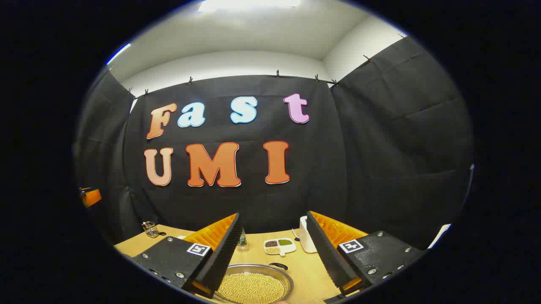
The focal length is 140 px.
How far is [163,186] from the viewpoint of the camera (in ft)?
2.21

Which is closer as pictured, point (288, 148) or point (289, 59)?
point (288, 148)

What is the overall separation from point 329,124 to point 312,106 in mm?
224

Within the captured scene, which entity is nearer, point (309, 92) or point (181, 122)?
point (181, 122)

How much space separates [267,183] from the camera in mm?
816

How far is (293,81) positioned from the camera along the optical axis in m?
1.08

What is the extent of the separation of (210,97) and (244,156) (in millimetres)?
655

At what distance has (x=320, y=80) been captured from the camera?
1.12m

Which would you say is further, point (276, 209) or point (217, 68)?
point (217, 68)

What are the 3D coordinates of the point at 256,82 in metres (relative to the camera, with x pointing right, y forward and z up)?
(-0.130, 1.020, 0.717)

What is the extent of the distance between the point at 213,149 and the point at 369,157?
1042 millimetres

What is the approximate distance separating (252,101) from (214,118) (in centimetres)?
31.7

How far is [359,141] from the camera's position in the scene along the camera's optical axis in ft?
2.85

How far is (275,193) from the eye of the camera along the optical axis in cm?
82.0

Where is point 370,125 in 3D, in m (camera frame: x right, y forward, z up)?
(0.723, 0.772, 0.250)

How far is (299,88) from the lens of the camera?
3.525ft

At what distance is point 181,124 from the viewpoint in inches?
32.23

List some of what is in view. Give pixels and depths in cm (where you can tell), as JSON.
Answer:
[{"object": "pot", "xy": [253, 285]}, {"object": "white tray", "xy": [278, 246], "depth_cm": 49.6}]
